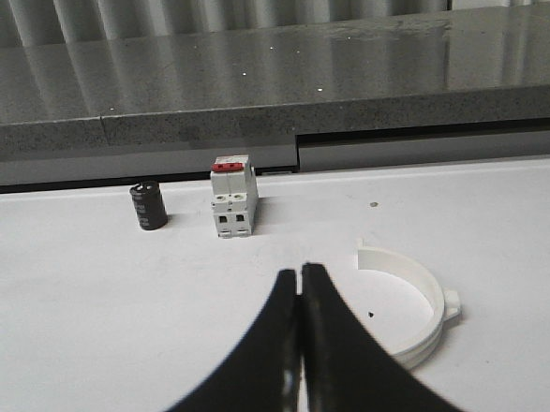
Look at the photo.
Is the closest approach of the TCP's axis to the breaker at pixel x=231, y=175 within 4.7 cm? Reply YES or NO. Answer: NO
is the cylinder at pixel x=146, y=197 more right than the gripper fingers
Reply YES or NO. Answer: NO
how much further forward from the gripper tips to the cylinder at pixel x=146, y=197 Answer: About 34.9 cm along the axis.
